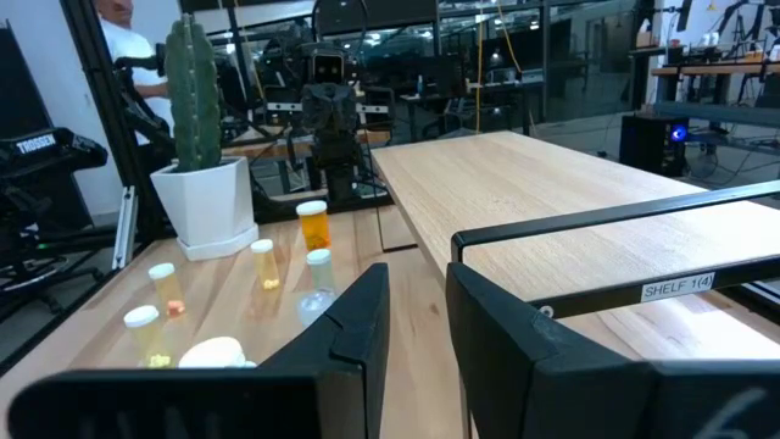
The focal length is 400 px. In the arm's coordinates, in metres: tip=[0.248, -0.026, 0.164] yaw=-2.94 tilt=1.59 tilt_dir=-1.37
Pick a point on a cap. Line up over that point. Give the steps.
Cap: pixel (144, 315)
Spot straight below the gripper: below the image
Error right in the image ≈ -0.250 m
Error up in the image ≈ 0.215 m
Image right, in the arm's axes = (cos(yaw), sin(yaw)) = (cos(-2.94), sin(-2.94)) = (-0.980, -0.200)
Image up, in the arm's axes = (-sin(yaw), cos(yaw)) = (0.200, -0.980)
Move = error right * image right + error up * image up = -0.250 * (-0.980, -0.200) + 0.215 * (0.200, -0.980) = (0.288, -0.161) m
Goal = tip + move = (0.248, -0.026) + (0.288, -0.161) = (0.536, -0.187) m
Distance to move = sqrt(0.288^2 + (-0.161)^2) = 0.330 m
Already lined up (within 0.02 m)? 0.330 >= 0.02, so no
